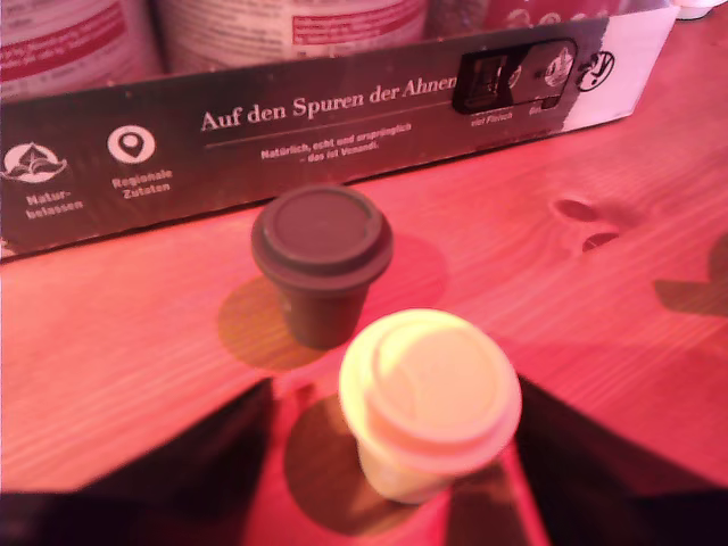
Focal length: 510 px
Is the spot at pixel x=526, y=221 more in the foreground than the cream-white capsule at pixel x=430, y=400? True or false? false
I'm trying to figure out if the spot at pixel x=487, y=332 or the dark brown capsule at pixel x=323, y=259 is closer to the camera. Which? The dark brown capsule at pixel x=323, y=259, it seems.
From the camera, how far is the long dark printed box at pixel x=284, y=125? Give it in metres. Close to 0.168 metres.
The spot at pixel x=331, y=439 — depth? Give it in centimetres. It's 13.4 centimetres away.
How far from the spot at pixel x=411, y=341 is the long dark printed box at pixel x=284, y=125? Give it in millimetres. I get 96 millimetres.
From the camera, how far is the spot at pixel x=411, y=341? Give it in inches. It's 4.1 inches away.
